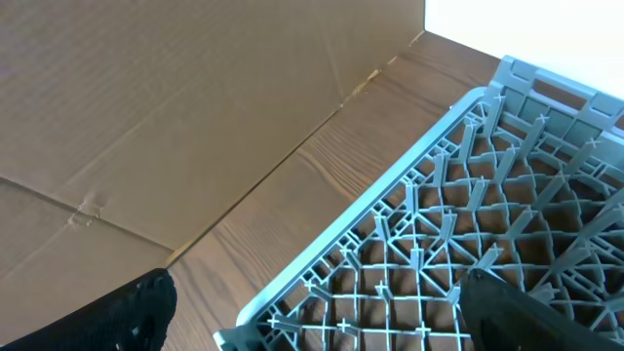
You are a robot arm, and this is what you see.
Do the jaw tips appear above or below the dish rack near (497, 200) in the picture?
Below.
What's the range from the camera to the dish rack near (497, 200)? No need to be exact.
Approximately 412 mm.
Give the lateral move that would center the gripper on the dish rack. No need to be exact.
Right 240 mm.
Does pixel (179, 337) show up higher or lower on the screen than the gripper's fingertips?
Lower.
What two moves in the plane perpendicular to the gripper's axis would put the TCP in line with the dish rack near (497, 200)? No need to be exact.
Right 240 mm and down 138 mm.
